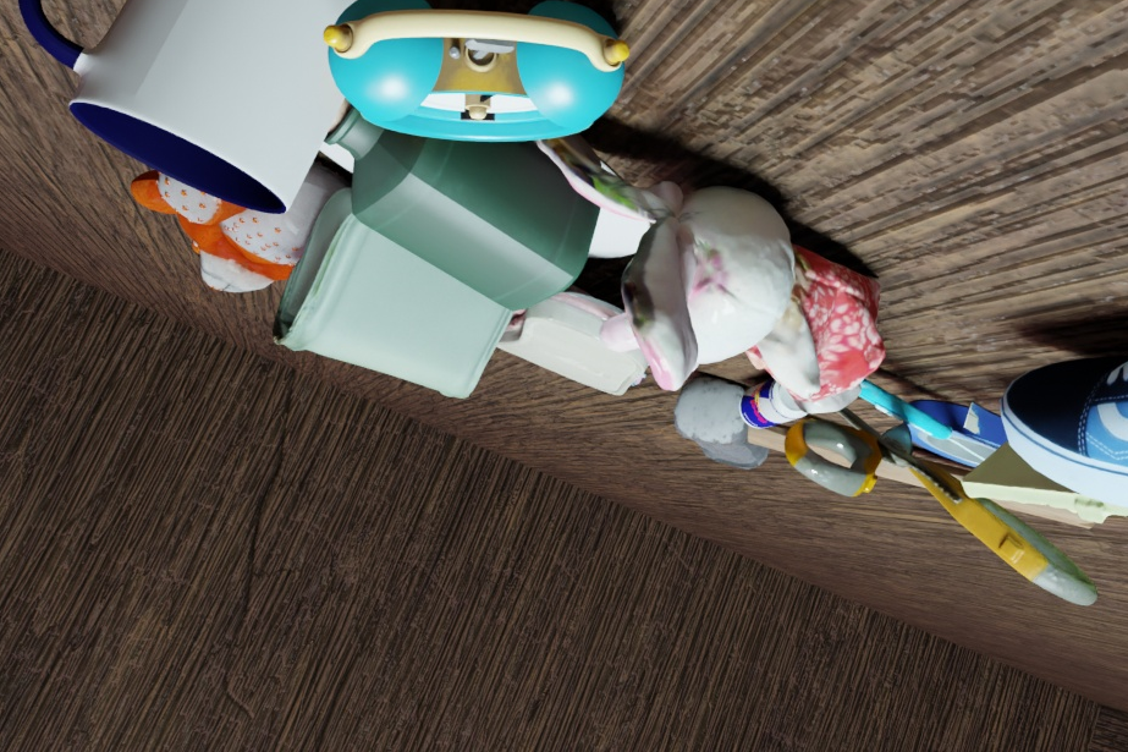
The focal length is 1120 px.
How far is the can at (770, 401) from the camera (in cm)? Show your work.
Edges: (741, 412), (807, 413)
Physical span parallel to the image plane: about 4.8 cm
Span in pixels = sqrt((807 - 741)^2 + (413 - 412)^2) = 66 px
Distance = focal length * physical span / span in pixels = 1120 * 4.8 / 66 = 81.5 cm
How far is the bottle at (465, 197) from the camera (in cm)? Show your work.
Edges: (341, 122), (583, 265)
Physical span parallel to the image plane: about 12.5 cm
Span in pixels = sqrt((583 - 341)^2 + (265 - 122)^2) = 281 px
Distance = focal length * physical span / span in pixels = 1120 * 12.5 / 281 = 49.8 cm
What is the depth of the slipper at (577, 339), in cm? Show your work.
Edges: (512, 320), (646, 375)
Physical span parallel to the image plane: about 10.1 cm
Span in pixels = sqrt((646 - 512)^2 + (375 - 320)^2) = 145 px
Distance = focal length * physical span / span in pixels = 1120 * 10.1 / 145 = 78.0 cm
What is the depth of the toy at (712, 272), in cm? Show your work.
Edges: (540, 141), (883, 359)
Physical span parallel to the image plane: about 18.1 cm
Span in pixels = sqrt((883 - 540)^2 + (359 - 141)^2) = 406 px
Distance = focal length * physical span / span in pixels = 1120 * 18.1 / 406 = 49.9 cm
